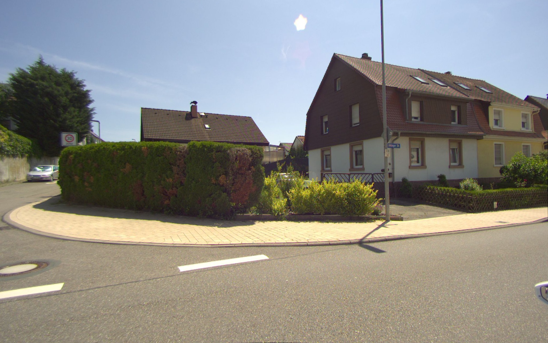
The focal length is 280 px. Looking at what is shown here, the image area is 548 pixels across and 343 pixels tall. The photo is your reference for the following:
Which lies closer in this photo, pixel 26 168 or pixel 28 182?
pixel 28 182

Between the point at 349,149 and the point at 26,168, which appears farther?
the point at 26,168

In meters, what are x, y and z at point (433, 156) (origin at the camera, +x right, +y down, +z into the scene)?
(9.96, -1.06, 17.83)

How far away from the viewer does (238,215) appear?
8790mm

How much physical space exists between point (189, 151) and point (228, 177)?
1.57 meters

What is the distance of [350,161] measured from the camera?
19.1m

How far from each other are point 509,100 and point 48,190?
110 ft

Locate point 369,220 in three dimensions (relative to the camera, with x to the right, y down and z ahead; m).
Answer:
(3.03, 1.45, 9.10)

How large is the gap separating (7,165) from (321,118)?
25880mm

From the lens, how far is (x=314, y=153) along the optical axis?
23.0 metres

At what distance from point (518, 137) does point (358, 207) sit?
19.7 metres

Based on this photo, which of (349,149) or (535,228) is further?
(349,149)

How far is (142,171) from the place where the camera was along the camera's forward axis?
378 inches

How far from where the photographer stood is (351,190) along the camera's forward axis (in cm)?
959

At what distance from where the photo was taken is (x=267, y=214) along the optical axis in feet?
29.7

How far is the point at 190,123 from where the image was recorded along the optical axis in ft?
97.3

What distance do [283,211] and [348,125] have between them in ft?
37.9

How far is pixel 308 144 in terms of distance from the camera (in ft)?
77.8

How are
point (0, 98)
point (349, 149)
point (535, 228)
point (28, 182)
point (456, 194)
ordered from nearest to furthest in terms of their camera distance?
point (535, 228)
point (456, 194)
point (349, 149)
point (28, 182)
point (0, 98)

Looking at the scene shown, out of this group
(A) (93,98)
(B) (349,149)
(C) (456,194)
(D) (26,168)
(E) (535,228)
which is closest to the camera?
(E) (535,228)

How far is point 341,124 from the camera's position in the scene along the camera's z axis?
19549 mm

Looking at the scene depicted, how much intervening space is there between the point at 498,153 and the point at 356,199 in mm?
18064

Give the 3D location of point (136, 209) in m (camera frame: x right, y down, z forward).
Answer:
(-4.81, 1.21, 9.69)
